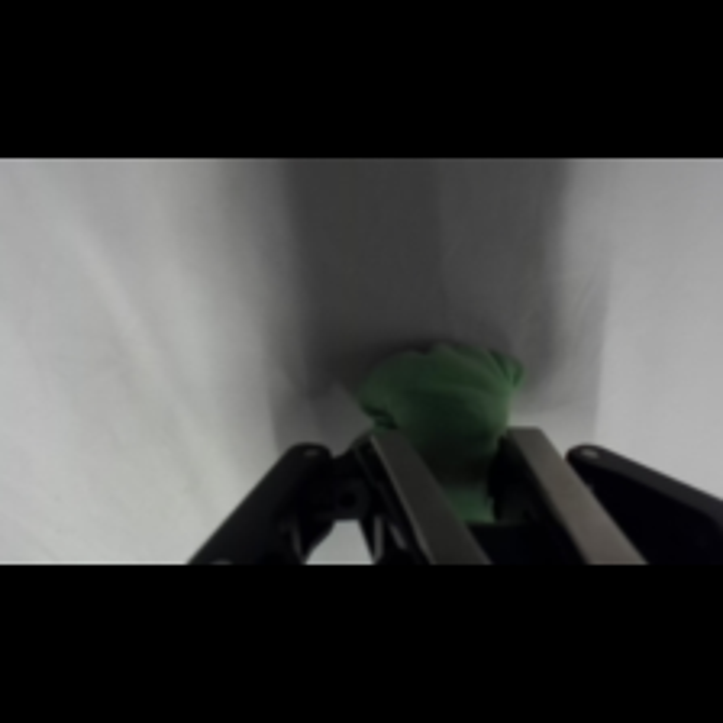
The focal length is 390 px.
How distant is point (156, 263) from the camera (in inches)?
5.69

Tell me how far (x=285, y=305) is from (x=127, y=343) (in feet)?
0.212

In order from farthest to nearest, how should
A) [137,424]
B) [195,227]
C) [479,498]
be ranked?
1. [137,424]
2. [195,227]
3. [479,498]

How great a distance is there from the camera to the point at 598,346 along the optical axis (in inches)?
6.19

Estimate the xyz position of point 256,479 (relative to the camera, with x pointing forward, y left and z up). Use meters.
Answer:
(0.173, 0.047, -0.050)

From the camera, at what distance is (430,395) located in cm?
12.9

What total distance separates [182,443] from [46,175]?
0.109m

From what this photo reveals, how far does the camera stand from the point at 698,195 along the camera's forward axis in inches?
5.56

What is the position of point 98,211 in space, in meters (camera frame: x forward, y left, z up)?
(0.139, 0.094, 0.055)

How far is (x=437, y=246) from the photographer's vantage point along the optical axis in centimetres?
14.5

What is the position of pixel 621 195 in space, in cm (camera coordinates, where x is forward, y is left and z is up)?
(14.1, -9.3, 6.2)

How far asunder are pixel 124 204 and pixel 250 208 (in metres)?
0.044

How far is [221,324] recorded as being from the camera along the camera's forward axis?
0.152 m

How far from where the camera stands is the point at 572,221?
0.143 meters

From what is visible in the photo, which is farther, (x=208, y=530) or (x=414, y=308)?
(x=208, y=530)

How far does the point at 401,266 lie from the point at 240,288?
62 millimetres

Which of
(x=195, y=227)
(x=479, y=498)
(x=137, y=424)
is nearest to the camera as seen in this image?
(x=479, y=498)

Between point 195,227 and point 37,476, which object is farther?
point 37,476

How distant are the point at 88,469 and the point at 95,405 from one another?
3.2cm

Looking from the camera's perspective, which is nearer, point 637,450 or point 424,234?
point 424,234

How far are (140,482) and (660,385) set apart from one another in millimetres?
226

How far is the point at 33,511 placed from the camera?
175 mm

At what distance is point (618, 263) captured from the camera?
0.485 ft
